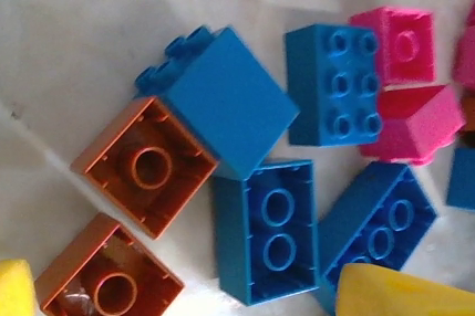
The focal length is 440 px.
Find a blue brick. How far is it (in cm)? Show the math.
Pixel: (267, 233)
Opposite edges: (213, 235), (316, 230)
Span in the image = √((316 - 213)² + (235 - 230)²) = 103 px
Physical span ≈ 3.8 cm
Depth = focal length × physical span / span in the image = 440 × 3.8 / 103 = 16.2 cm
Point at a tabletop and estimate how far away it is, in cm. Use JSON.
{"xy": [2, 22], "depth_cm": 13.6}
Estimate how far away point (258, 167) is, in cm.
14.9
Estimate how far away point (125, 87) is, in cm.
15.3
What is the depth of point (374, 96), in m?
0.18
